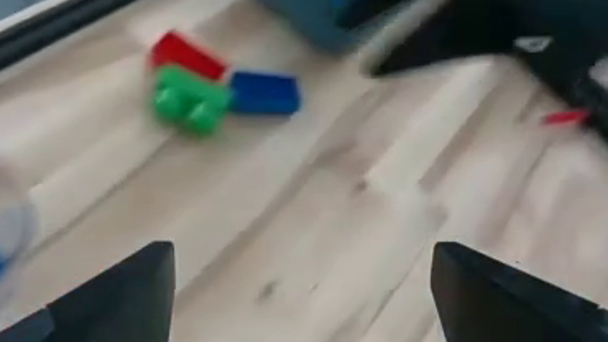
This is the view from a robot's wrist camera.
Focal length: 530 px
true distance pixel (252, 296) to pixel (245, 45) (m)	0.254
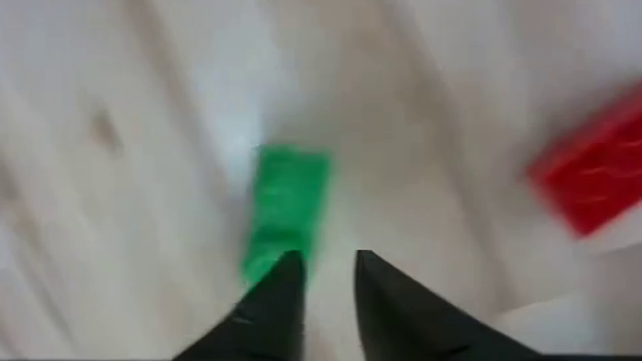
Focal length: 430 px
true distance pixel (624, 318) to pixel (119, 131) (m)	0.256
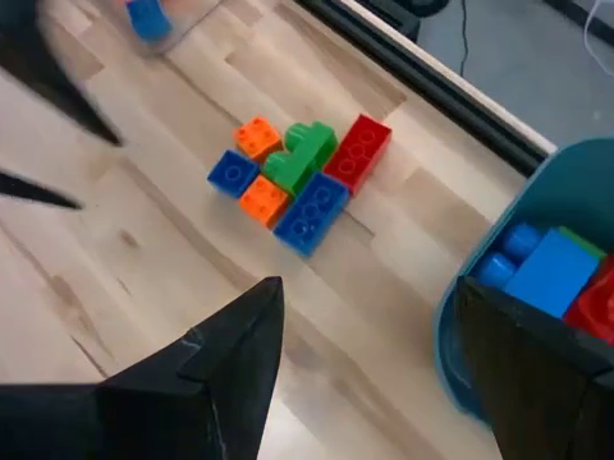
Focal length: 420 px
true distance pixel (118, 41) to pixel (601, 224) (m)	0.473
